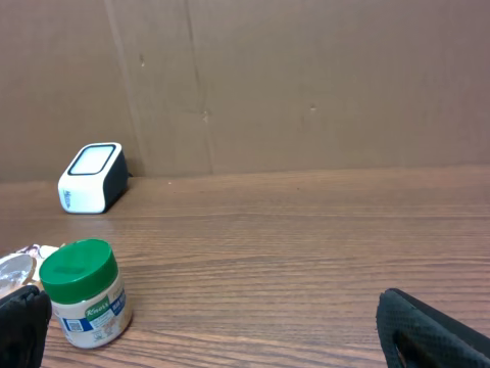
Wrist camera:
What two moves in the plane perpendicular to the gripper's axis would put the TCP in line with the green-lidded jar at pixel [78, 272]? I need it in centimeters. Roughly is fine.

Left 13 centimeters, then down 12 centimeters

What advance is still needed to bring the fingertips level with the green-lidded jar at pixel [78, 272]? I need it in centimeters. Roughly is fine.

16 centimeters

